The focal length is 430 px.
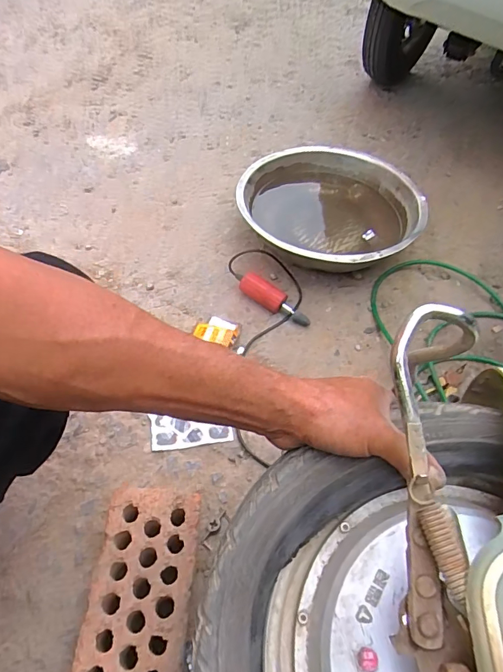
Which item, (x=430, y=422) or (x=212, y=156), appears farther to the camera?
(x=212, y=156)

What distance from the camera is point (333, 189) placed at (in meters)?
1.055

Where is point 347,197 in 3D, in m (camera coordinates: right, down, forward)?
(0.233, -0.335, 1.039)

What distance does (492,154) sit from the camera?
132.3 cm

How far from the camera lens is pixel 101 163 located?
107.4 cm

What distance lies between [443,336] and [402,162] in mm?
678

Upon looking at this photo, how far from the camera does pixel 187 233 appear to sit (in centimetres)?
95.3

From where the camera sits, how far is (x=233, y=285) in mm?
867

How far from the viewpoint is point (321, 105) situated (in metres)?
1.427

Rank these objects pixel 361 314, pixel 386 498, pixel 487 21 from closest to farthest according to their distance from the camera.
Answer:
pixel 386 498 → pixel 361 314 → pixel 487 21

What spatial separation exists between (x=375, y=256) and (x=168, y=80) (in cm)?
108.0

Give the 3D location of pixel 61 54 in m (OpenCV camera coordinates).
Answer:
(-0.655, -0.971, 1.482)

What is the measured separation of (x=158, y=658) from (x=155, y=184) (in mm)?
932

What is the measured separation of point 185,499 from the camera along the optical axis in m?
0.528

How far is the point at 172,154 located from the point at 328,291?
596mm

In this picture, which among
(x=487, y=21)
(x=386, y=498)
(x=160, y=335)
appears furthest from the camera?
(x=487, y=21)

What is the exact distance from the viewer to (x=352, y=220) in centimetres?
97.8

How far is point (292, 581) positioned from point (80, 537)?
0.377 metres

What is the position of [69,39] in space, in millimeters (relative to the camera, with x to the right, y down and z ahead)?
(-634, -1031, 1497)

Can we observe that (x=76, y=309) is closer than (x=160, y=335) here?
Yes

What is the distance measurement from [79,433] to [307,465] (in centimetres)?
44.5

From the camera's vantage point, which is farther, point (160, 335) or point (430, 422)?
point (430, 422)

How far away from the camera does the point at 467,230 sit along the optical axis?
106.2 centimetres
